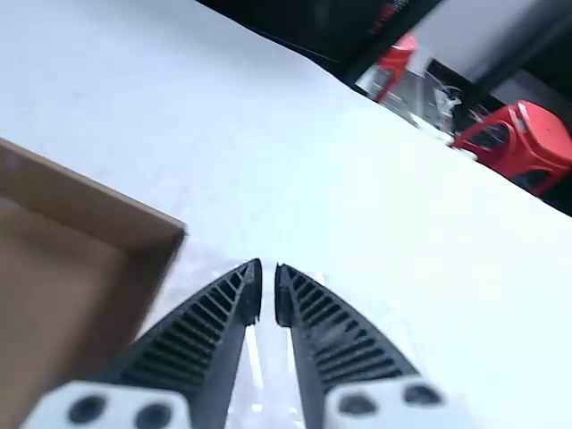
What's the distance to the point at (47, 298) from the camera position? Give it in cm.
Maybe 22.2 cm.
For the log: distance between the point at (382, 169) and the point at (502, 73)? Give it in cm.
Somewhere around 198.4 cm.
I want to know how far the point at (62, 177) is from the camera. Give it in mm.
Estimated at 204 mm.
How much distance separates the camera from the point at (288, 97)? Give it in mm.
Roughly 404 mm from the viewpoint.
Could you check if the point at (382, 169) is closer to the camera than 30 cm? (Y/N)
N.
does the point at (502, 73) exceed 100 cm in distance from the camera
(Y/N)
Y.
